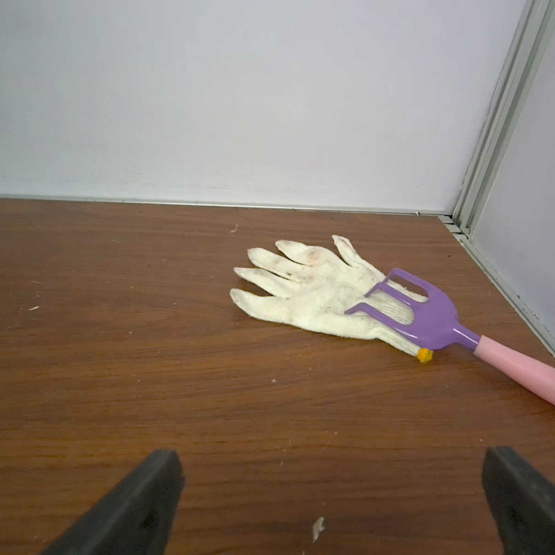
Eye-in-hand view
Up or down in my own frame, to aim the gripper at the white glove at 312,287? down
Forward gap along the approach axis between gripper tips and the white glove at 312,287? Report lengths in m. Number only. 0.216
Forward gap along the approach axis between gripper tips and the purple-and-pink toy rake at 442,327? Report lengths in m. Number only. 0.165
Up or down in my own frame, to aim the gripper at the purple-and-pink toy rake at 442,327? down
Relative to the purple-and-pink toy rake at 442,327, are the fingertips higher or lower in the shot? lower
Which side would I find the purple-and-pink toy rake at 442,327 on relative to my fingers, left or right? right
